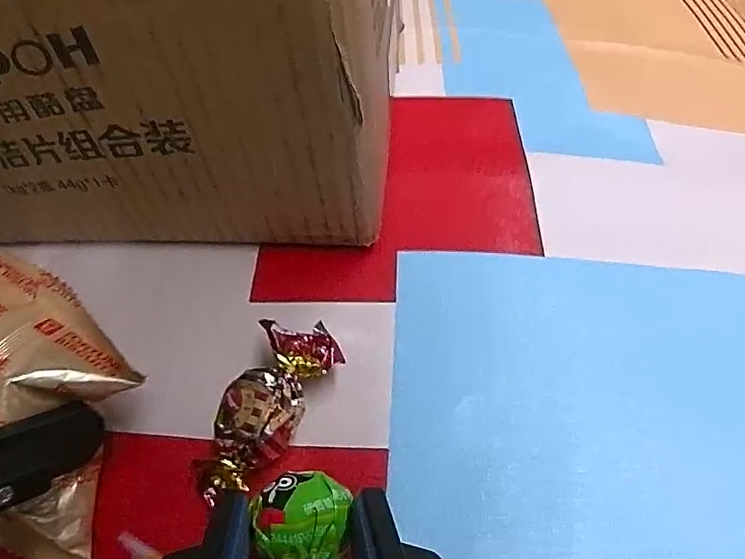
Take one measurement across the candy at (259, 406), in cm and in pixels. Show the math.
True size ≈ 5.4 cm
Edge pixels: (202, 494), (308, 331)
Size in the image = √((308 - 202)² + (494 - 331)²) = 194 px
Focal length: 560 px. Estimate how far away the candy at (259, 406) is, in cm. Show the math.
Depth = focal length · true size / size in the image = 560 · 5.4 / 194 = 15.6 cm
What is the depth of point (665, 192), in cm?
17.4
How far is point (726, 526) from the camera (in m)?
0.121
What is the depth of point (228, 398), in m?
0.145
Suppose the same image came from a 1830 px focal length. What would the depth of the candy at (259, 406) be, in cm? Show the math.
Depth = focal length · true size / size in the image = 1830 · 5.4 / 194 = 50.9 cm
